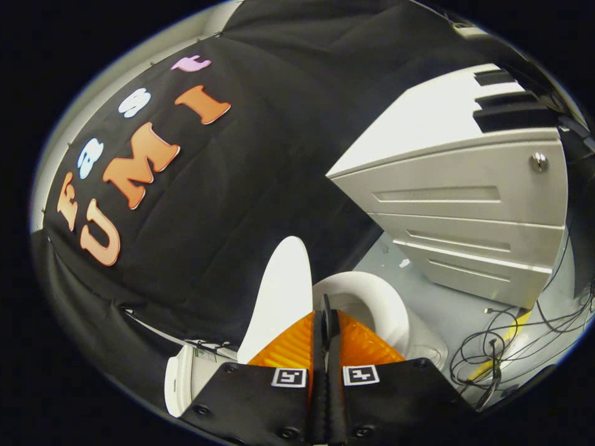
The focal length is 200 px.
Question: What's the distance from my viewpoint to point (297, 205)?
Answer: 110.7 cm

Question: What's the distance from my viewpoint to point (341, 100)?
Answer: 93.6 cm

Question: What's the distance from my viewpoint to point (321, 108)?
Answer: 94.6 cm

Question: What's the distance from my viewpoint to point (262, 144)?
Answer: 95.3 cm

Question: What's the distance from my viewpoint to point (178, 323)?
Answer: 99.0 cm

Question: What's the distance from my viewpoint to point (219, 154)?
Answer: 89.7 cm

